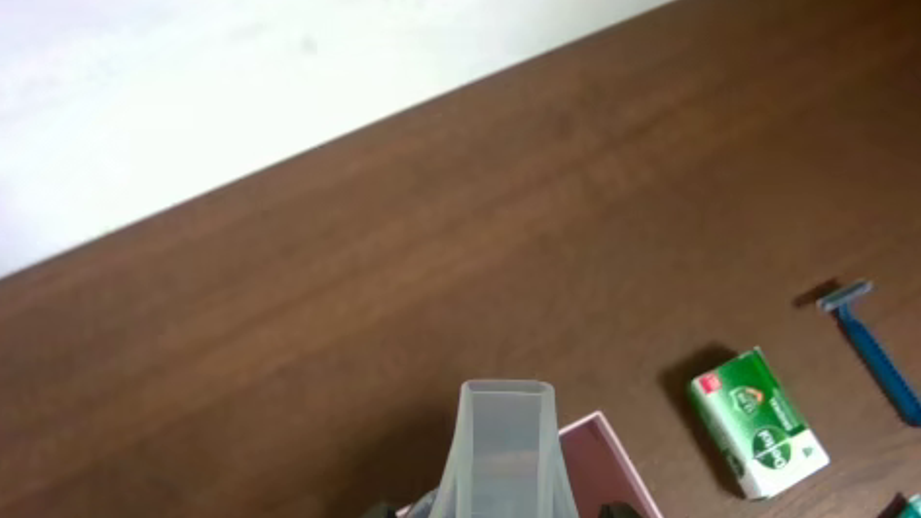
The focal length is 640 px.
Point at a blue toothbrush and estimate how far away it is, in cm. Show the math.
Location: (836, 302)
Edges: (842, 289), (902, 418)
Span in pixels = √((902 - 842)² + (418 - 289)²) = 142 px
Real span ≈ 10.1 cm
Depth = focal length · real span / span in pixels = 640 · 10.1 / 142 = 45.5 cm
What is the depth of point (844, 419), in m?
0.449
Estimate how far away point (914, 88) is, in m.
0.577
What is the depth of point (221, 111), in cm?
41.0
